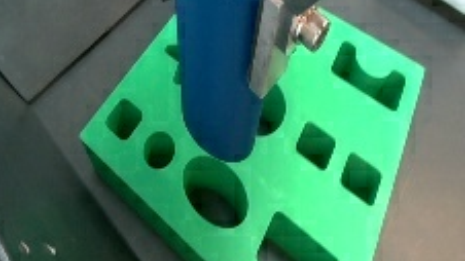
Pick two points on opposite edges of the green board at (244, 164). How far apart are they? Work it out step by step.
Real span ≈ 24.8 cm
Edges: (89, 121), (388, 205)
Apparent span = √((388 - 89)² + (205 - 121)²) = 311 px
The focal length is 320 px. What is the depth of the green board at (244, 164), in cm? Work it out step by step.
Depth = focal length · real span / apparent span = 320 · 24.8 / 311 = 25.5 cm
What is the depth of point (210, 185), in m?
0.297
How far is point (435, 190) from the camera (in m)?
0.302
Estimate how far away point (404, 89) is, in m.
0.293
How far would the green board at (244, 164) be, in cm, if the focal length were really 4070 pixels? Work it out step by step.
Depth = focal length · real span / apparent span = 4070 · 24.8 / 311 = 324.6 cm
